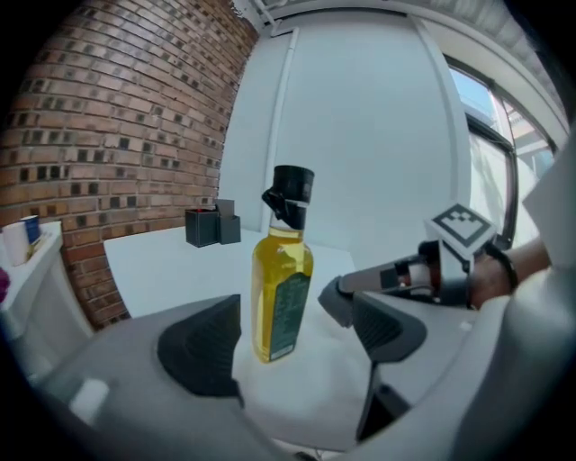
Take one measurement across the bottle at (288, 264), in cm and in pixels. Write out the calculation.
True size: about 4.8 cm
Edges: (252, 263), (312, 266)
Size in the image = sqrt((312 - 252)^2 + (266 - 263)^2) = 60 px
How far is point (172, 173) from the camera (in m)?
0.499
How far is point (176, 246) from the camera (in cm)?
36.0
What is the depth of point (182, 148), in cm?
50.4
